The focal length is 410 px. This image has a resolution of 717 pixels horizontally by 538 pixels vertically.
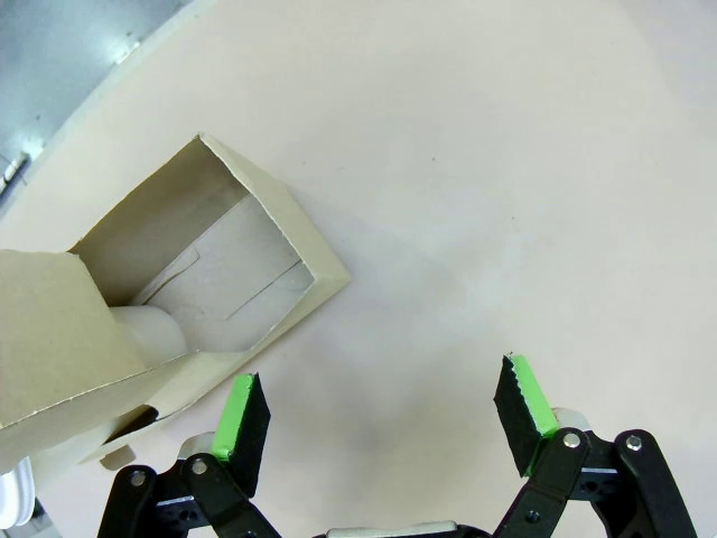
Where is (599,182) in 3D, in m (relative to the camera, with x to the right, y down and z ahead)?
(0.154, -0.059, 0.223)

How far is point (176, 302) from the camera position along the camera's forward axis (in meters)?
0.259

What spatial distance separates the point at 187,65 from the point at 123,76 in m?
0.069

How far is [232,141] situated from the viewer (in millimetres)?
259

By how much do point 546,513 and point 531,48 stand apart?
0.908 feet

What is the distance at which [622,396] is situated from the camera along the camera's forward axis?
0.704 ft

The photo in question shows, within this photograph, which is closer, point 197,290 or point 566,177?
point 566,177

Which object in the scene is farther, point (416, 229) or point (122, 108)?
point (122, 108)

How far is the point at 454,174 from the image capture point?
0.237 meters

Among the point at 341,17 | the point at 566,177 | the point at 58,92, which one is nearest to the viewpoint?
the point at 566,177

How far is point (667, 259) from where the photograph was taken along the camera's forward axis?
0.702 feet

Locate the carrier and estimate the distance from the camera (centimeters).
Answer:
[214,281], 25.5 centimeters

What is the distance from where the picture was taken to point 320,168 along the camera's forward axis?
0.249 metres

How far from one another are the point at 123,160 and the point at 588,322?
0.349 meters

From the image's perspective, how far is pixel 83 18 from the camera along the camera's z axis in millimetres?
1380

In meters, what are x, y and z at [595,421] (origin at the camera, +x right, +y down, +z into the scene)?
(0.151, 0.093, 0.216)

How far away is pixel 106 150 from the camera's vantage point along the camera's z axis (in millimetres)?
276

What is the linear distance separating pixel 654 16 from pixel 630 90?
9.7cm
